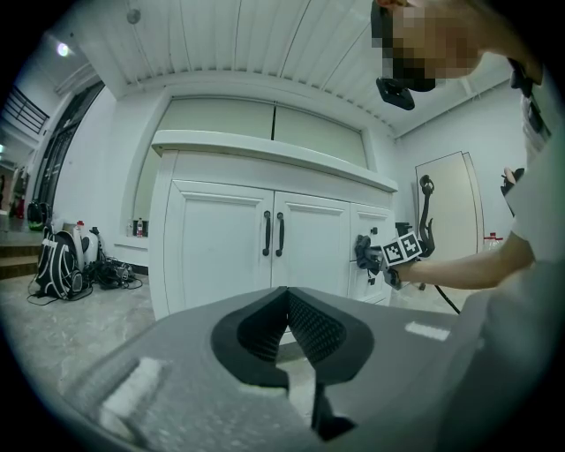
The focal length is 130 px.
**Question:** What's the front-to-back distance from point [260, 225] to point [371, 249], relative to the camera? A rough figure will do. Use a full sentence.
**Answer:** Taking point [260, 225] as the reference, point [371, 249] is farther away by 66 millimeters.

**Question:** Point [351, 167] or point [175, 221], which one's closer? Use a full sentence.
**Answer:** Comparing point [175, 221] and point [351, 167], the smaller distance from the camera belongs to point [175, 221].

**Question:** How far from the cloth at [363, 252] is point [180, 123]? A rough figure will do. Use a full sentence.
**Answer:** The direct distance between point [180, 123] and the cloth at [363, 252] works out to 2382 millimeters.

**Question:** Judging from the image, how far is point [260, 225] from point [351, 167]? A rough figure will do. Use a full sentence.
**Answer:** Going straight from point [260, 225] to point [351, 167] covers 387 millimeters.

